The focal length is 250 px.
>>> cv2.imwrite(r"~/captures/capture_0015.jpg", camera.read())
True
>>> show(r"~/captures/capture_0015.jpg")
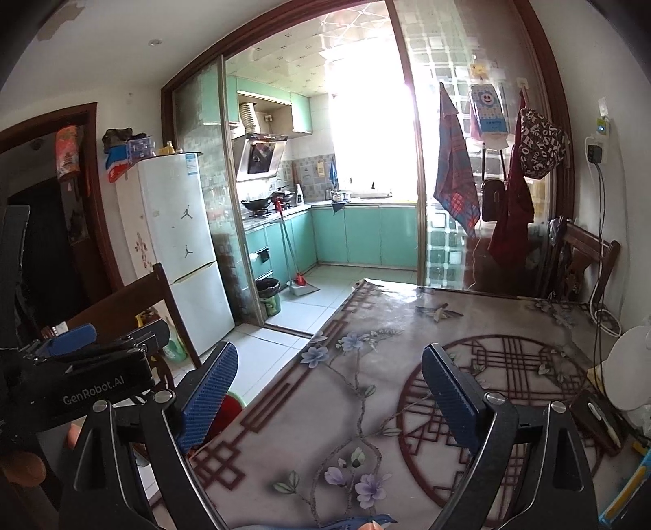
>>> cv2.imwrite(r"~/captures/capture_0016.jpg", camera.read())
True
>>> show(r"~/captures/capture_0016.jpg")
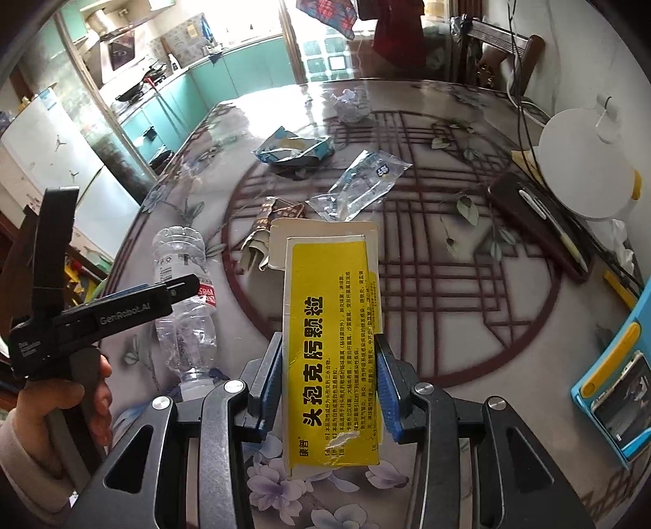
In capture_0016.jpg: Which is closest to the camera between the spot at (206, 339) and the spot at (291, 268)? the spot at (291, 268)
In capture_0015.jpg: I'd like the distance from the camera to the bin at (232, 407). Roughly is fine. 52 centimeters
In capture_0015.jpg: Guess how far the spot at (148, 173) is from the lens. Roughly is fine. 117 centimeters
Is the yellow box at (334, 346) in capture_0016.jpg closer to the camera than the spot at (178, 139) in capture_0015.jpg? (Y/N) Y
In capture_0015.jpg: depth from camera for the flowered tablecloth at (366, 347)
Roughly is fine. 52 centimeters
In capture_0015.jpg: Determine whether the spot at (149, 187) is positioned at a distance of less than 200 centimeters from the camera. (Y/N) Y
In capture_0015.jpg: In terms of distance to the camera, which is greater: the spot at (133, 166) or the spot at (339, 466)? the spot at (133, 166)
